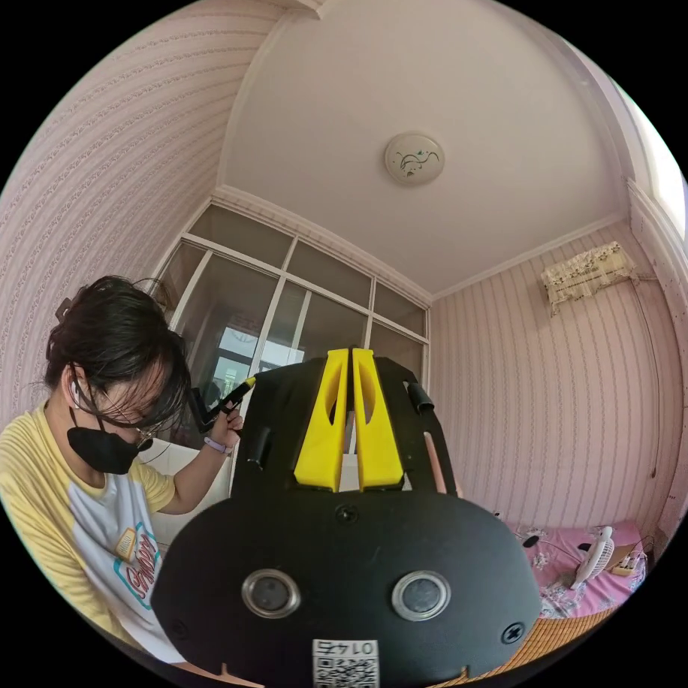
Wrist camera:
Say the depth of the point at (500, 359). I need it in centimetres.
185.2
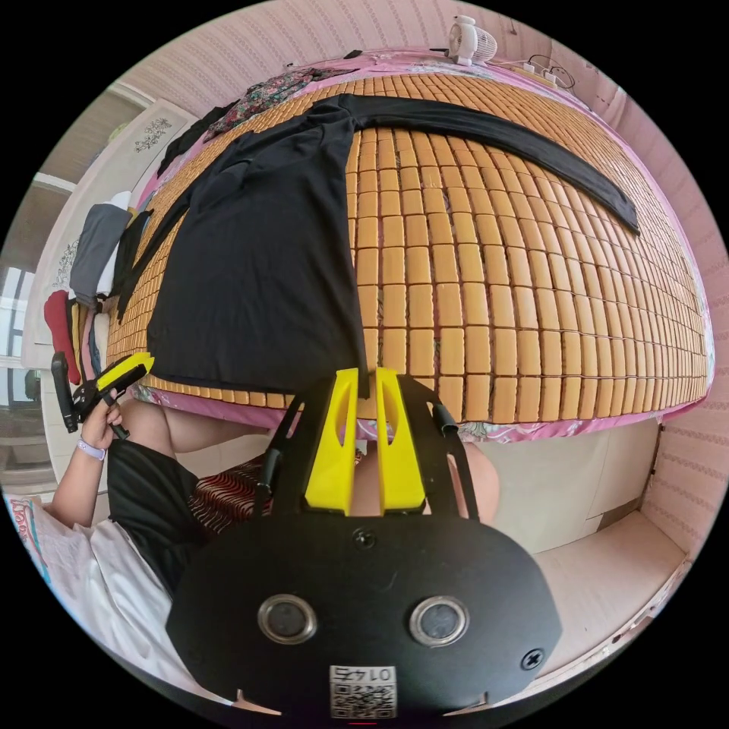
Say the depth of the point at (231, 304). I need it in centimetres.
21.0
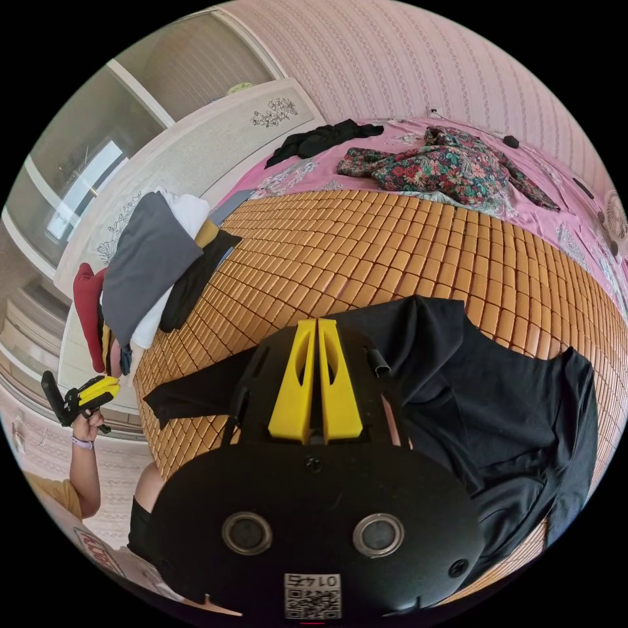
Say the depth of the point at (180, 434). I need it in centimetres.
25.4
